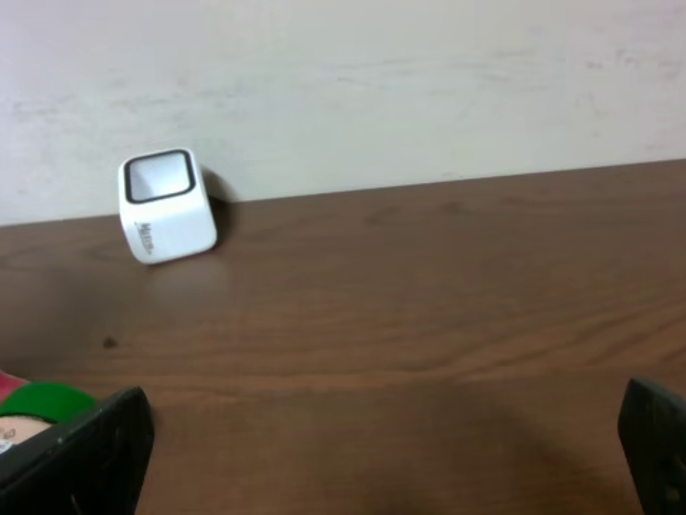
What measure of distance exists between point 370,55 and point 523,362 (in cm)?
37.8

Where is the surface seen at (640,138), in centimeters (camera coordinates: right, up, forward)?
(37.4, 15.0, 55.0)

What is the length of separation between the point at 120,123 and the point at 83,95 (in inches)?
1.89

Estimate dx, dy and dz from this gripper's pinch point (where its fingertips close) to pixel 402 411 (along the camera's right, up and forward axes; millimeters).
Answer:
(31, -63, 198)

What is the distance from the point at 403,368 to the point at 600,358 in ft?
0.442

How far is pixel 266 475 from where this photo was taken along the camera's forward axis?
0.269m

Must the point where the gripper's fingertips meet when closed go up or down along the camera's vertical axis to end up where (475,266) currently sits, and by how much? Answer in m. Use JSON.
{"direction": "up", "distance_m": 0.026}

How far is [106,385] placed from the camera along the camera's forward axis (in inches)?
14.05

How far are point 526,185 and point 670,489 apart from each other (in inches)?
20.45

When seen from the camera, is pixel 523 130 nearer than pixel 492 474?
No

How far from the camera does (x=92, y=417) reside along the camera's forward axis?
0.083 m

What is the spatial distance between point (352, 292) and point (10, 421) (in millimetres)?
247

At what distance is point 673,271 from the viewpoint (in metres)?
0.370

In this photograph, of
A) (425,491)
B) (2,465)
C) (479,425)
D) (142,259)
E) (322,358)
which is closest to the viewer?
(2,465)

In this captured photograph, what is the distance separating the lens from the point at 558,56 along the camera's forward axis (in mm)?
508

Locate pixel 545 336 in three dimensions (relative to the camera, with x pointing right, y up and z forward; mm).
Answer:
(148, -58, 327)

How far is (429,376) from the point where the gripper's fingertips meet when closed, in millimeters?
229

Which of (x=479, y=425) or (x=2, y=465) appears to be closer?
(x=2, y=465)

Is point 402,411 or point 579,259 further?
point 579,259

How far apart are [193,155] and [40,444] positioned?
0.500 meters

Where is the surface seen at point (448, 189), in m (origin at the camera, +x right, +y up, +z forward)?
(0.132, 0.085, 0.570)

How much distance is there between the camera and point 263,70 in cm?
53.6

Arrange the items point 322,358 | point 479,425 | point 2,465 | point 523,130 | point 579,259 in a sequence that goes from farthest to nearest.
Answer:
point 523,130, point 579,259, point 322,358, point 479,425, point 2,465

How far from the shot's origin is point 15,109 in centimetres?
57.6

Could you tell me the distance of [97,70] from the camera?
0.547 m

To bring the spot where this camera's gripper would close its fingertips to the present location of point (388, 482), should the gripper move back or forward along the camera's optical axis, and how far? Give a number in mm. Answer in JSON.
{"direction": "forward", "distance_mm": 158}

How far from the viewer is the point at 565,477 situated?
0.237 meters
